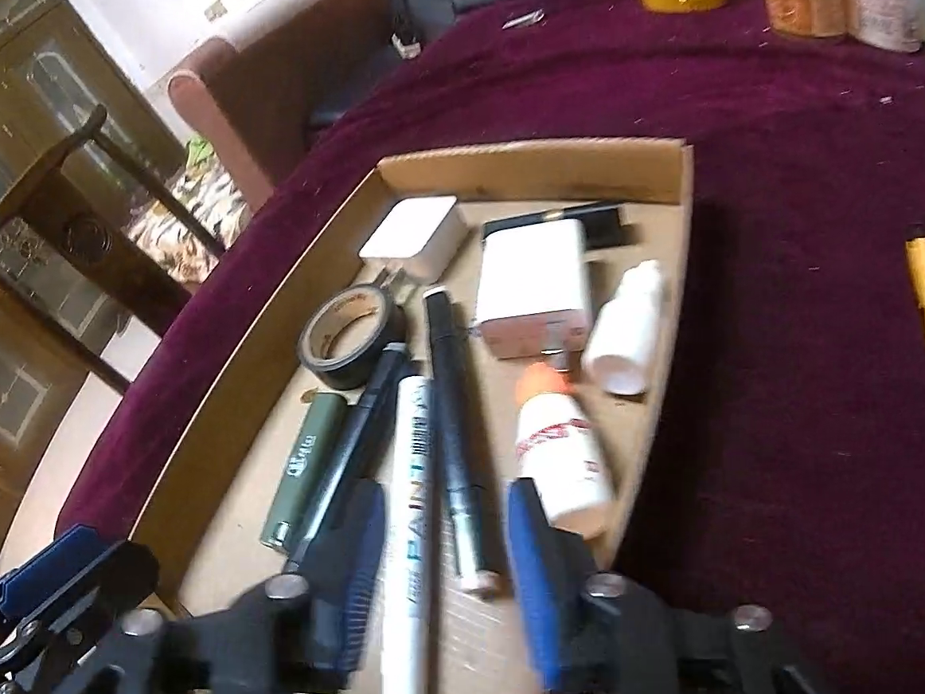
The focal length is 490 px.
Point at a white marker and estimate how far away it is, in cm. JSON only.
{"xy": [404, 625], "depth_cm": 15.4}
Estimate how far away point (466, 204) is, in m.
0.29
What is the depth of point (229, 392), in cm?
24.6
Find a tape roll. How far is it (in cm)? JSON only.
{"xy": [351, 301], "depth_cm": 26.7}
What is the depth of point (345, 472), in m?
0.20
